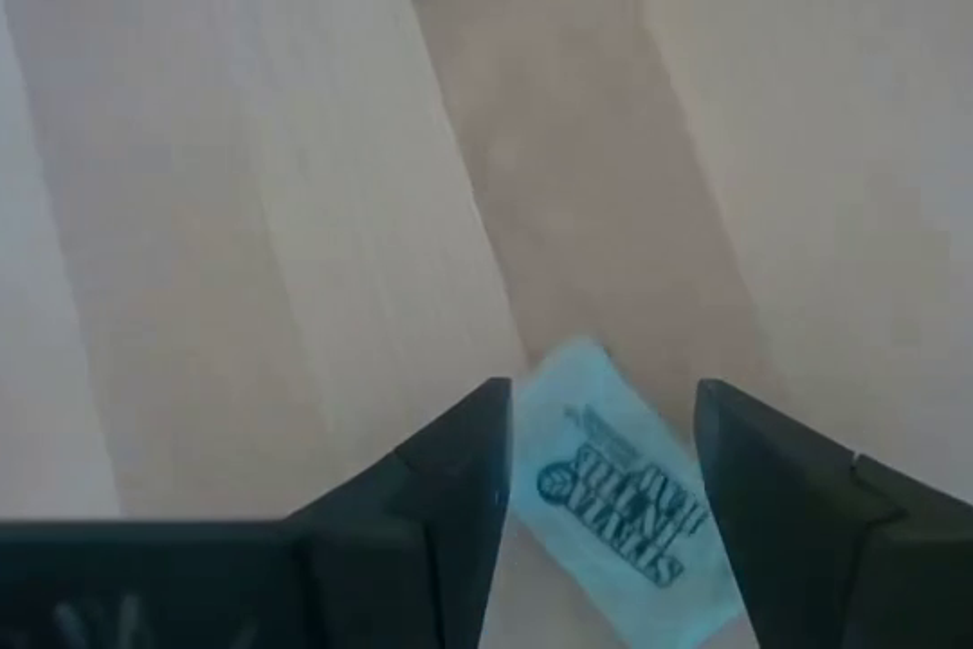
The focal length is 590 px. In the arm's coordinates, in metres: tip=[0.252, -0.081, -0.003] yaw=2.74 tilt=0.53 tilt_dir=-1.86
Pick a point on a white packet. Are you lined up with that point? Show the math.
White packet: pixel (617, 476)
Where the gripper would land: (600, 421)
Offset right in the image ≈ 0.003 m
Offset up in the image ≈ -0.011 m
Image right, in the arm's axes = (cos(yaw), sin(yaw)) = (cos(2.74), sin(2.74)) = (-0.920, 0.391)
Image up, in the arm's axes = (-sin(yaw), cos(yaw)) = (-0.391, -0.920)
Move = offset right * image right + offset up * image up = 0.003 * (-0.920, 0.391) + (-0.011) * (-0.391, -0.920) = (0.002, 0.011) m
New position = tip + move = (0.252, -0.081) + (0.002, 0.011) = (0.254, -0.070) m
Length of the move = sqrt(0.002^2 + 0.011^2) = 0.011 m
Lined up (within 0.02 m)? 0.011 < 0.02, so yes
